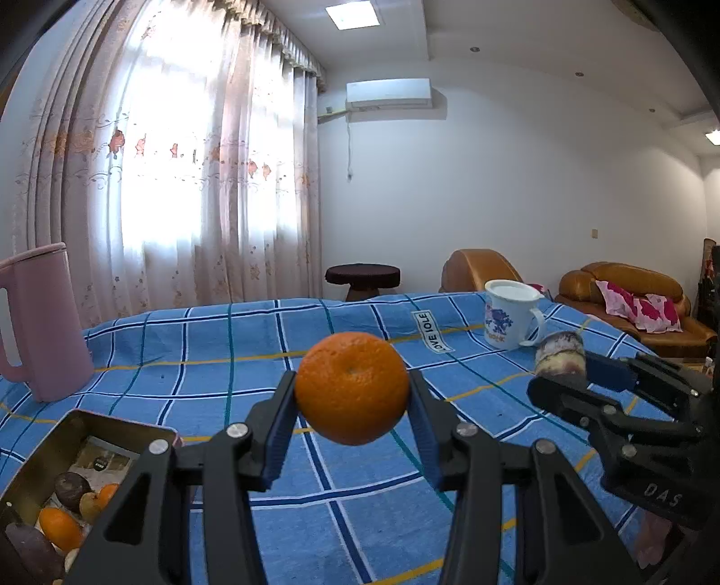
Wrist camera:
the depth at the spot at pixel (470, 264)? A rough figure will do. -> 1.36 m.
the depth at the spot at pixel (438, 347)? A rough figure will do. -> 0.42 m.
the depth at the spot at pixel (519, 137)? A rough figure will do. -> 1.91 m.
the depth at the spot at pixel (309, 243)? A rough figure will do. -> 2.36 m.
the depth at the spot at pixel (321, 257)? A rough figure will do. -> 2.66 m.
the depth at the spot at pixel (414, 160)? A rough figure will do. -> 2.23 m.
